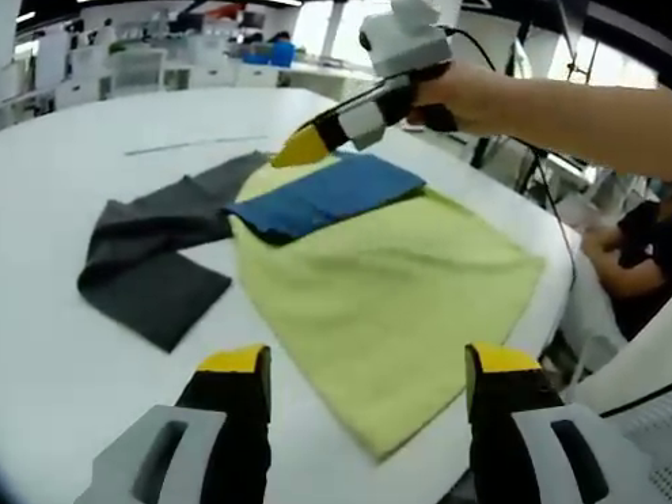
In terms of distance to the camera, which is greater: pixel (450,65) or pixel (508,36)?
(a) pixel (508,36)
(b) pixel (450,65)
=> a
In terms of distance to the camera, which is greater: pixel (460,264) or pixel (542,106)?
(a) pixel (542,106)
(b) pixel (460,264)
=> b
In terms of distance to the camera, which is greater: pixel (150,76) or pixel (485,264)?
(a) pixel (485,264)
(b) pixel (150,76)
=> b
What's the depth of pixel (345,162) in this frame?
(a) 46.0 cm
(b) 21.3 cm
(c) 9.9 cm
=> a
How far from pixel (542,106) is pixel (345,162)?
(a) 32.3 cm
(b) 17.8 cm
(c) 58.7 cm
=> a
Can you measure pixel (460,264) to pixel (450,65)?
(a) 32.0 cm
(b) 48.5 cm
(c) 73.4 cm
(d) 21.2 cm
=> d
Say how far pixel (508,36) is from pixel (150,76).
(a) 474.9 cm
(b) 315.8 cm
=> a
